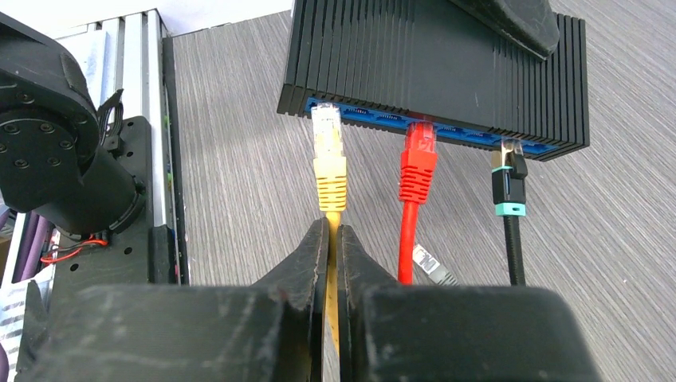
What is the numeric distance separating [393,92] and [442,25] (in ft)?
0.134

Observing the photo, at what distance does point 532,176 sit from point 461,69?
179mm

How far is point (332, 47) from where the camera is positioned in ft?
0.439

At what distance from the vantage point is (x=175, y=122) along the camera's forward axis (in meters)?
0.348

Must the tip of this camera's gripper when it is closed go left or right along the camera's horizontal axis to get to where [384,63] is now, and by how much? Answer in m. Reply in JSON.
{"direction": "right", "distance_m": 0.021}

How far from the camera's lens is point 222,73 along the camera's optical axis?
1.257ft

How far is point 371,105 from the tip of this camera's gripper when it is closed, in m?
0.055

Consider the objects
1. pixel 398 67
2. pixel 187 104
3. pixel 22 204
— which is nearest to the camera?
pixel 398 67

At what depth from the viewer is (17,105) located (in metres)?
0.172

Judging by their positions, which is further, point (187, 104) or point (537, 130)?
point (187, 104)

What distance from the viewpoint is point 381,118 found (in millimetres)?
148

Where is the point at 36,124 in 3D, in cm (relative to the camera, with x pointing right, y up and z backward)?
(-15.7, 3.5, -17.7)

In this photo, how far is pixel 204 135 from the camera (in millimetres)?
335

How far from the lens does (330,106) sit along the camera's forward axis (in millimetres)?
137

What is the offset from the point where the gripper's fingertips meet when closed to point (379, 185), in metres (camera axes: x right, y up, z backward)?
(0.036, 0.023, -0.140)

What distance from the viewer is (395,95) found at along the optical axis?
0.450 ft

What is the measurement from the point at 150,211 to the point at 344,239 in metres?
0.230

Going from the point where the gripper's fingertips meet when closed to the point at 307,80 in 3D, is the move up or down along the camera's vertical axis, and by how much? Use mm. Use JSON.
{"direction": "up", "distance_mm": 59}

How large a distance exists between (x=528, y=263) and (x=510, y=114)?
141 millimetres

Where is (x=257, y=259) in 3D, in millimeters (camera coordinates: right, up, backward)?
(-62, -52, -262)

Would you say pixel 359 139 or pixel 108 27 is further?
pixel 108 27

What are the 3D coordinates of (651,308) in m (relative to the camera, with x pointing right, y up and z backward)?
(0.204, -0.076, -0.224)

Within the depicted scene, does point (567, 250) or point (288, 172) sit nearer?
point (567, 250)

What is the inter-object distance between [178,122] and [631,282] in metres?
0.402

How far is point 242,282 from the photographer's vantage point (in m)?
0.254

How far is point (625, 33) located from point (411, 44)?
1.236 ft

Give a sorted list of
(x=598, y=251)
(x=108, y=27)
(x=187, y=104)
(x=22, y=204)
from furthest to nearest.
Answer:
(x=108, y=27), (x=187, y=104), (x=598, y=251), (x=22, y=204)
